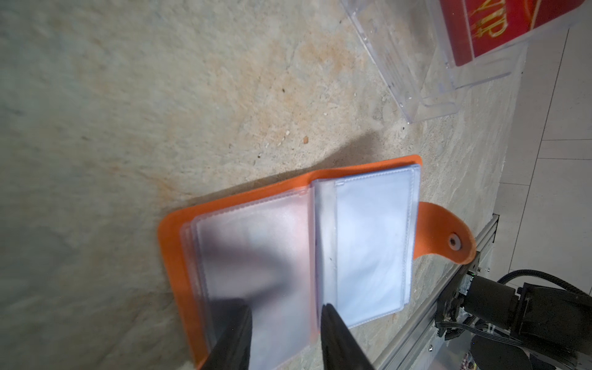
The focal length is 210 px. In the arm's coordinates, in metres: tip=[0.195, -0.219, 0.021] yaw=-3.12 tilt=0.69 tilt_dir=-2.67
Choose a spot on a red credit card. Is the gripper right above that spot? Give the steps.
Red credit card: at (484, 23)
Going straight down, the gripper lands at: (271, 305)
Offset right in the picture ~ 0.127 m
Offset up in the picture ~ 0.138 m
Picture right, in the arm's axes = (cos(yaw), sin(yaw)) = (cos(-3.12), sin(-3.12)) = (-1.000, -0.022)
Picture up, in the arm's axes = (-sin(yaw), cos(yaw)) = (0.022, -1.000)
Move = offset right * picture right + offset up * picture up = 0.127 * (-1.000, -0.022) + 0.138 * (0.022, -1.000) = (-0.124, -0.141) m
New position = tip + move = (0.195, -0.219) + (-0.124, -0.141) = (0.071, -0.360) m
Distance to move = sqrt((-0.124)**2 + (-0.141)**2) = 0.188 m
Lined up (within 0.02 m)? 0.188 >= 0.02, so no
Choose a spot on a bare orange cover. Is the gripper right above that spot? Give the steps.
Bare orange cover: at (438, 224)
Going straight down, the gripper lands at: (271, 305)
Offset right in the picture ~ 0.103 m
Offset up in the picture ~ 0.027 m
Picture right, in the arm's axes = (cos(yaw), sin(yaw)) = (cos(-3.12), sin(-3.12)) = (-1.000, -0.022)
Picture up, in the arm's axes = (-sin(yaw), cos(yaw)) = (0.022, -1.000)
Move = offset right * picture right + offset up * picture up = 0.103 * (-1.000, -0.022) + 0.027 * (0.022, -1.000) = (-0.102, -0.029) m
New position = tip + move = (0.195, -0.219) + (-0.102, -0.029) = (0.093, -0.248) m
Distance to move = sqrt((-0.102)**2 + (-0.029)**2) = 0.106 m
Lined up (within 0.02 m)? 0.106 >= 0.02, so no
